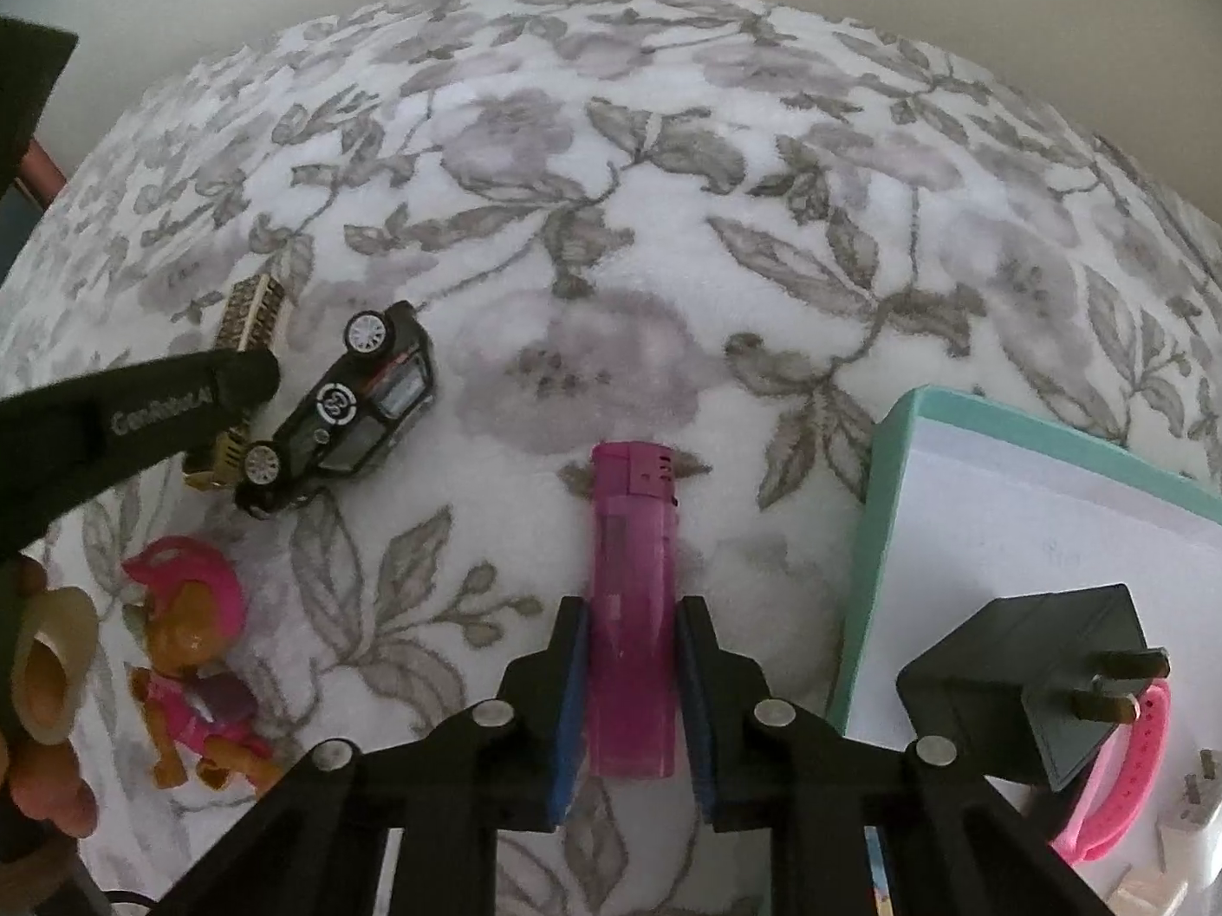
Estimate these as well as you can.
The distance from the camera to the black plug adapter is seven centimetres.
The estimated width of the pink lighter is two centimetres.
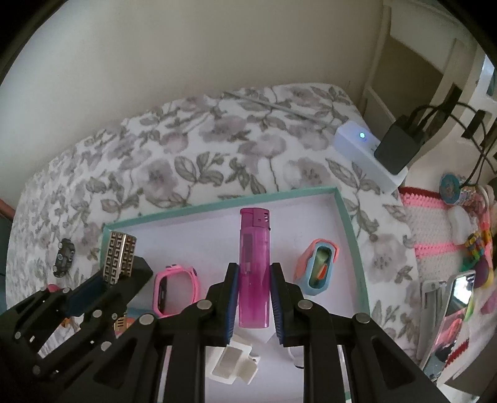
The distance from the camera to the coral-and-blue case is thirteen centimetres.
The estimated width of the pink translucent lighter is two centimetres.
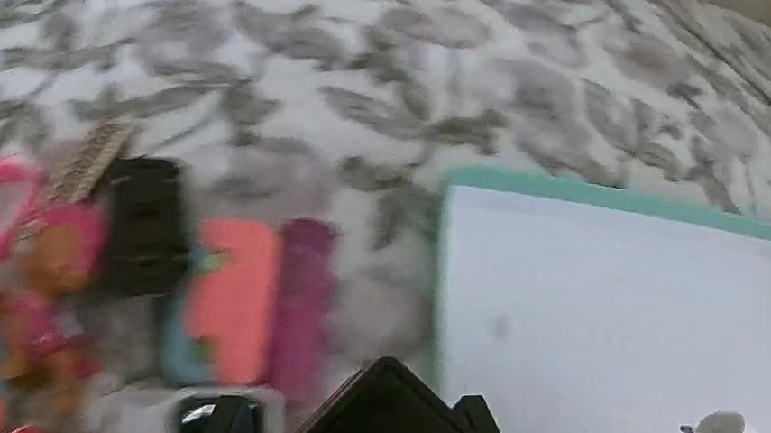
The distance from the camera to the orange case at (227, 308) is twenty-one centimetres.
